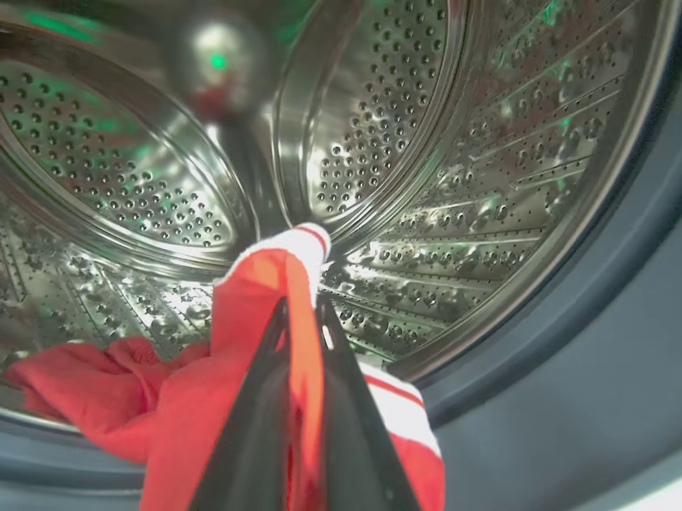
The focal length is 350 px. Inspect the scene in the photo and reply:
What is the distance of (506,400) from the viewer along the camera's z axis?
0.164 metres

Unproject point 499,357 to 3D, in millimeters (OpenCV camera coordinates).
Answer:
(75, 49, 176)

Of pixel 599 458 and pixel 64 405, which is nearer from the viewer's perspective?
pixel 599 458

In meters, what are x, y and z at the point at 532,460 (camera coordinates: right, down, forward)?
(0.075, 0.081, 0.145)

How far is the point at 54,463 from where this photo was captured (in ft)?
0.548

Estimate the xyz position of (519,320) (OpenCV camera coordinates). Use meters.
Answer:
(0.083, 0.031, 0.173)

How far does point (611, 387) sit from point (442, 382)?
0.262 ft

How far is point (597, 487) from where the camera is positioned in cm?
12.4

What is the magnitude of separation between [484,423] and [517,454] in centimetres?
1.9

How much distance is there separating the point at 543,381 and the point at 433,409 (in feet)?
0.191

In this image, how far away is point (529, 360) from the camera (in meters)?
0.162

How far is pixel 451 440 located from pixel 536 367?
0.177ft

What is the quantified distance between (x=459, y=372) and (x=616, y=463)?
0.249 feet

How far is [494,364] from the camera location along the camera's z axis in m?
0.176

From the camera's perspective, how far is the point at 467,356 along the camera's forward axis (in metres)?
0.191

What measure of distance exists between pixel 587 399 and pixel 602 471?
2.3 cm

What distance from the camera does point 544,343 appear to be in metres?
0.158

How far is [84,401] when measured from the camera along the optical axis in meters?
0.183

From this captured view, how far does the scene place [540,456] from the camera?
0.143 m
